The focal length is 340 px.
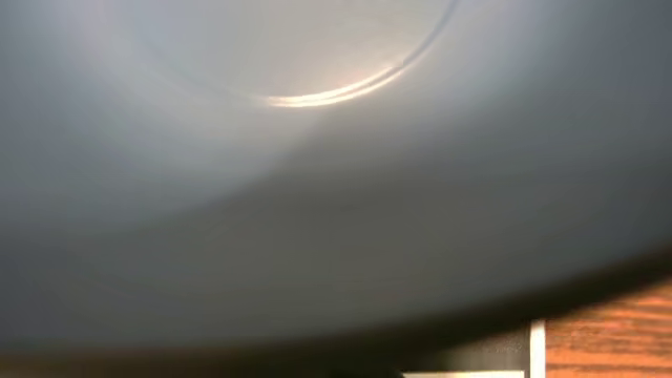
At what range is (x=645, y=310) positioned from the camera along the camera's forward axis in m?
0.114

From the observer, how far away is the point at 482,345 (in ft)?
0.316

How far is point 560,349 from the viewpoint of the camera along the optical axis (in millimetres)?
113

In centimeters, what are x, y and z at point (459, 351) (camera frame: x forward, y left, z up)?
(9.7, -3.5, -4.6)

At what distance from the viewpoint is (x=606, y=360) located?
112 mm

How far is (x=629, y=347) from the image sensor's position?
4.44 inches

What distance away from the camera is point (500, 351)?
96 mm

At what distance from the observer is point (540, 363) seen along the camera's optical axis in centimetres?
9.6

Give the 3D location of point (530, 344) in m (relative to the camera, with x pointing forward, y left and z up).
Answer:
(0.096, -0.055, -0.044)

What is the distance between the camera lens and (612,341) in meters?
0.113

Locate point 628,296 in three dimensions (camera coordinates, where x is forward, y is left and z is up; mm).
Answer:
(115, -99, -36)

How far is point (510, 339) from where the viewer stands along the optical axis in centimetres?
9.7
